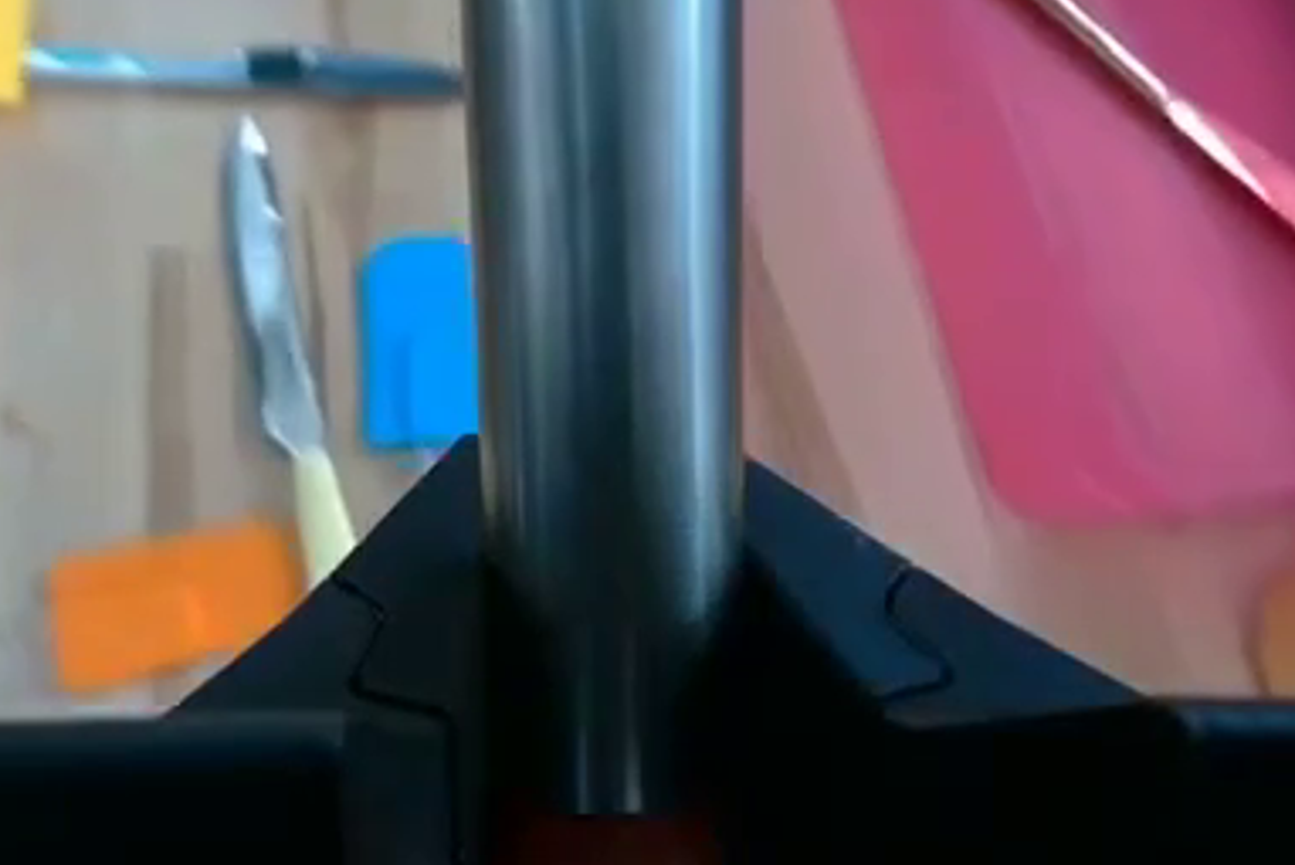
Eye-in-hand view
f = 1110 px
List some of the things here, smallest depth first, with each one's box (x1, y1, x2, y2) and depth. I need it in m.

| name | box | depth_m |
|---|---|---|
| orange plastic clip | [47, 522, 305, 692] | 0.260 |
| metal knife | [224, 115, 356, 587] | 0.287 |

